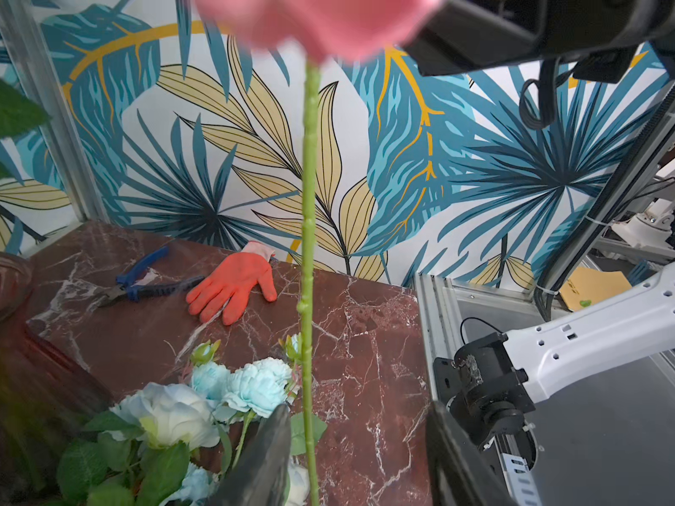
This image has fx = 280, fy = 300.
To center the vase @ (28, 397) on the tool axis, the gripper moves 27 cm left and 12 cm down.
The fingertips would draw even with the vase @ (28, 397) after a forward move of 10 cm.
